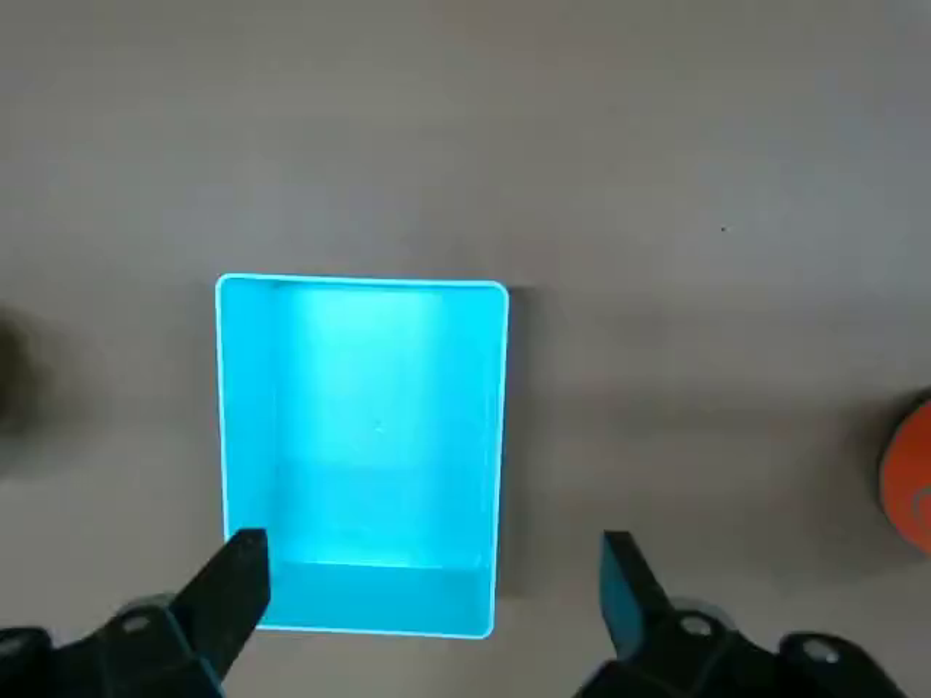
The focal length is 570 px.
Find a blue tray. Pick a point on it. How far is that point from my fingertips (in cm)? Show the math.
Where the fingertips would meet: at (438, 540), depth: about 15.6 cm
Blue tray: at (364, 384), depth: about 57.6 cm
Forward = object depth - fingertip depth = 57.6 - 15.6 = 42.0 cm
Right of the fingertips: about -9.7 cm
Down from the fingertips: about -2.3 cm
Total distance = sqrt(forward^2 + right^2 + down^2) = sqrt(42.0^2 + (-9.7)^2 + (-2.3)^2) = 43.2 cm
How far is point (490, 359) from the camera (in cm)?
56.6
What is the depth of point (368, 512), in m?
0.597
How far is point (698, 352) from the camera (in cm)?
56.7
